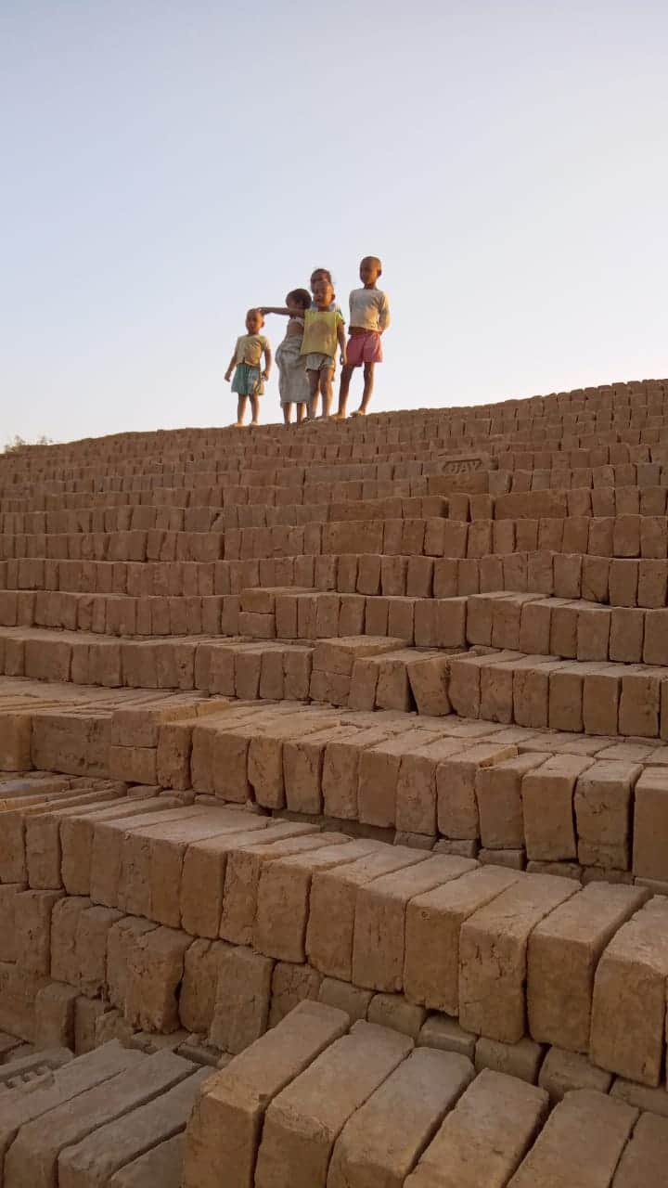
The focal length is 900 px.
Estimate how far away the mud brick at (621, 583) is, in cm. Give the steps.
Opposite edges: (623, 559), (622, 606)
True size: about 26.6 cm
Size in the image = sqrt((623 - 622)^2 + (606 - 559)^2) = 47 px
Distance = focal length * true size / size in the image = 900 * 26.6 / 47 = 509.4 cm
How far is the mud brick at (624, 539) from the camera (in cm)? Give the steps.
Opposite edges: (626, 515), (626, 557)
True size: about 25.3 cm
Size in the image = 557 - 515 = 42 px
Distance = focal length * true size / size in the image = 900 * 25.3 / 42 = 542.1 cm
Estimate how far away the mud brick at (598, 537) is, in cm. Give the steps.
Opposite edges: (602, 517), (599, 556)
True size: about 24.0 cm
Size in the image = sqrt((602 - 599)^2 + (556 - 517)^2) = 39 px
Distance = focal length * true size / size in the image = 900 * 24.0 / 39 = 553.8 cm
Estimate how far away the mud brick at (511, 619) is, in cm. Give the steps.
Opposite edges: (514, 596), (506, 649)
True size: about 29.9 cm
Size in the image = sqrt((514 - 506)^2 + (649 - 596)^2) = 54 px
Distance = focal length * true size / size in the image = 900 * 29.9 / 54 = 498.3 cm
